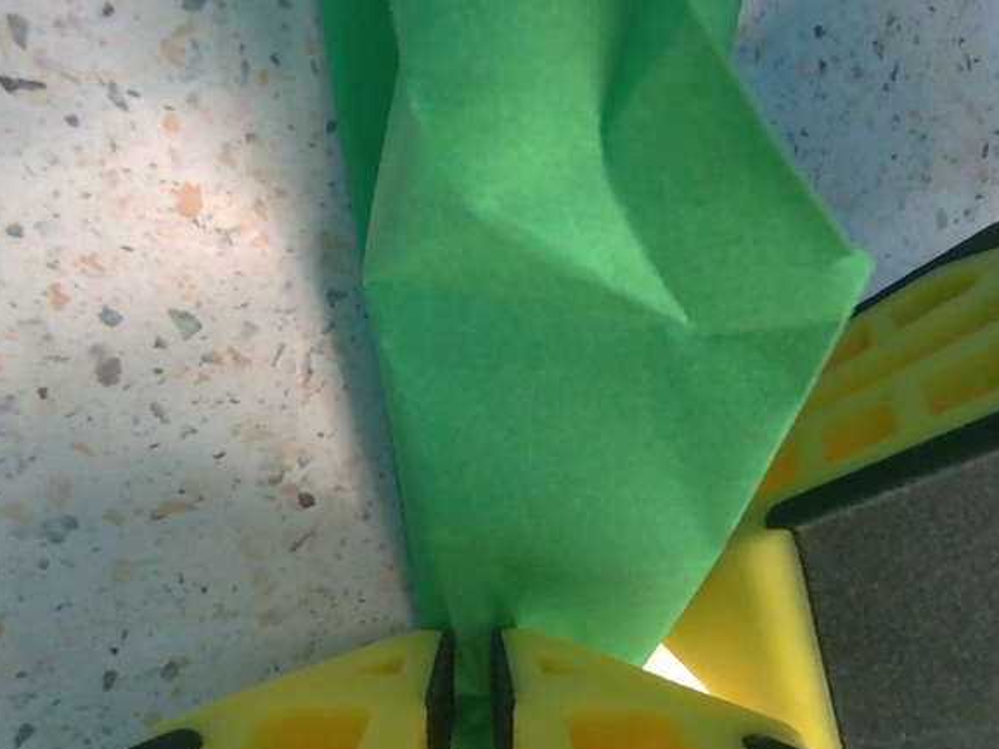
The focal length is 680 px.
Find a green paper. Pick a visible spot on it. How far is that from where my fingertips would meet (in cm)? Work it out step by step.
Where the fingertips would meet: at (471, 661), depth ≈ 9.3 cm
Green paper: at (613, 289), depth ≈ 7.7 cm
Forward = object depth - fingertip depth = 7.7 - 9.3 = -1.6 cm
Right of the fingertips ≈ 1.6 cm
Down from the fingertips ≈ -4.8 cm
Straight-line distance = √(forward² + right² + down²) = √((-1.6)² + 1.6² + (-4.8)²) = 5.3 cm
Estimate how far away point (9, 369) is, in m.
0.07
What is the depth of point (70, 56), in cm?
7.0
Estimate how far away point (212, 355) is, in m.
0.08
